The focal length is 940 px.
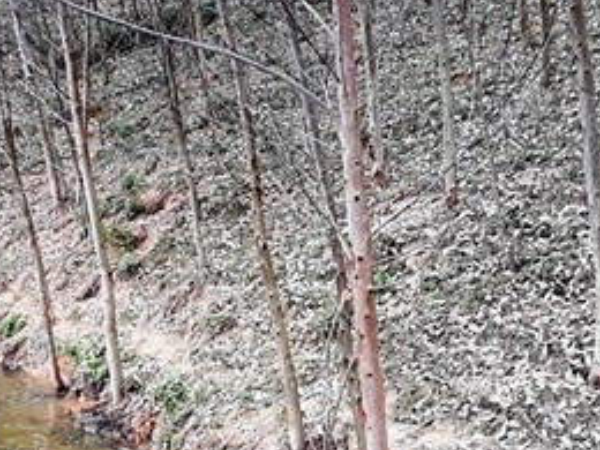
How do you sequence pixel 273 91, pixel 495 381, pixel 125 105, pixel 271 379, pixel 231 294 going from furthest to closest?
1. pixel 125 105
2. pixel 273 91
3. pixel 231 294
4. pixel 271 379
5. pixel 495 381

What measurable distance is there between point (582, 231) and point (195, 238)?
618 cm

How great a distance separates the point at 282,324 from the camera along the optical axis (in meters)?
8.69

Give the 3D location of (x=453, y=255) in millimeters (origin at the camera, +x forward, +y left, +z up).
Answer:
(11557, -1852, -374)

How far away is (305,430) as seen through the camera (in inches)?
366

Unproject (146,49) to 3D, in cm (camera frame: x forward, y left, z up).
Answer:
(2654, 433, 491)

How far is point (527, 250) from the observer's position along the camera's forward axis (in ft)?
36.1

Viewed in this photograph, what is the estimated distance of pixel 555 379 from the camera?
337 inches

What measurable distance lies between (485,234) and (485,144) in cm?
308

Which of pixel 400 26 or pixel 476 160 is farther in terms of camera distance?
pixel 400 26

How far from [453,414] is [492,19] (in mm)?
14460

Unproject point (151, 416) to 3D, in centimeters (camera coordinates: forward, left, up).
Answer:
(1128, 181, -233)

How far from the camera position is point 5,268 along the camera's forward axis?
18.7 m

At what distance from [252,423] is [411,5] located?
15.9 m

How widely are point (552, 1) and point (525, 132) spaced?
665cm

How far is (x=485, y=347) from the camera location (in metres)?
9.50

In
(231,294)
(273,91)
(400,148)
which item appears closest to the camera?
(231,294)

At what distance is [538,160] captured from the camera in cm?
1359

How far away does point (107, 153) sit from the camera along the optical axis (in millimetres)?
21058

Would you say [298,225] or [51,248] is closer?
[298,225]

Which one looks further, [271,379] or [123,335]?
[123,335]

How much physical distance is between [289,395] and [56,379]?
18.7ft

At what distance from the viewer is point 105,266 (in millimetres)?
11912
